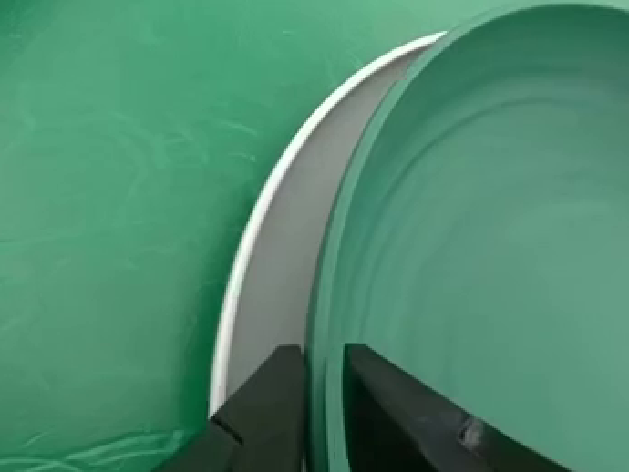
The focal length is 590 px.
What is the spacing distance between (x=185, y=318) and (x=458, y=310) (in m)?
0.074

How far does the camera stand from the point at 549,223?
0.189 metres

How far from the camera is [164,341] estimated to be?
13.3 centimetres

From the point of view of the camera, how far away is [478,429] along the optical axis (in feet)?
0.238

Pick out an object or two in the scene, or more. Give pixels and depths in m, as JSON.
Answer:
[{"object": "pale blue plate", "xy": [265, 307], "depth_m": 0.139}]

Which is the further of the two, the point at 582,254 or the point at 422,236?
the point at 582,254

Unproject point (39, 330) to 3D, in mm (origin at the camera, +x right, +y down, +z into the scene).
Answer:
(-59, 20, 121)

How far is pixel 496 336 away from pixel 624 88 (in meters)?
0.096

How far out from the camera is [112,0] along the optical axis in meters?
0.161

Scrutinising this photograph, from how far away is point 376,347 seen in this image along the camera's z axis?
142mm

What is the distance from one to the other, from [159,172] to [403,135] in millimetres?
63

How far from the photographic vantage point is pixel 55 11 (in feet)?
0.498

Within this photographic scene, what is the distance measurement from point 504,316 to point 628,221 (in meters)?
0.065

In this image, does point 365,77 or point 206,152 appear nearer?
point 206,152

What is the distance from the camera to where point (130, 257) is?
137 mm

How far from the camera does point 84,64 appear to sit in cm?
15.0

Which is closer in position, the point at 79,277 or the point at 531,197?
the point at 79,277

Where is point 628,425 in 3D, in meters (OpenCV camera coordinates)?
(0.091, 0.056, 0.178)
